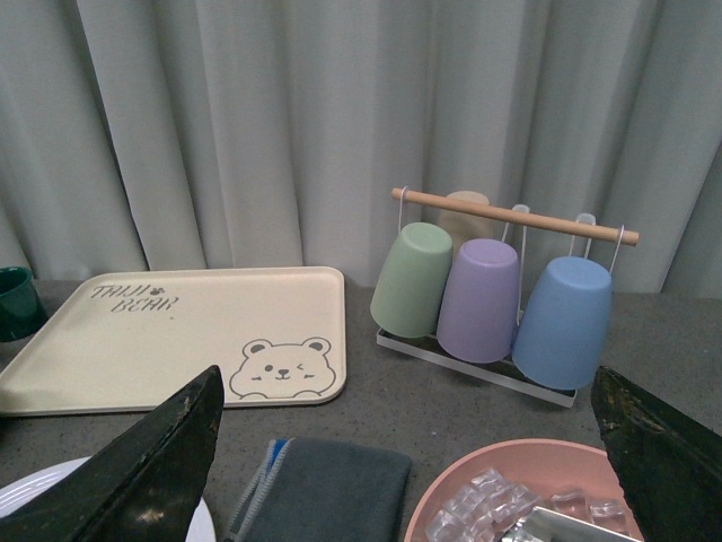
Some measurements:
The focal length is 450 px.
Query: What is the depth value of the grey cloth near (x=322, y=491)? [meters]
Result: around 0.364 meters
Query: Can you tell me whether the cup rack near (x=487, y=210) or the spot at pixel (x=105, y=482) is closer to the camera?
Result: the spot at pixel (x=105, y=482)
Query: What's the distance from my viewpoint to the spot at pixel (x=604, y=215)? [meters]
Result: around 0.639 meters
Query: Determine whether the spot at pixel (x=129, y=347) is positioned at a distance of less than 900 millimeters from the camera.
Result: yep
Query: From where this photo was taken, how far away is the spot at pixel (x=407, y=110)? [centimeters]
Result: around 54.6 centimeters
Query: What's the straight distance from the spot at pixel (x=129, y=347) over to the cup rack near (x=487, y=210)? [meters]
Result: around 0.455 meters
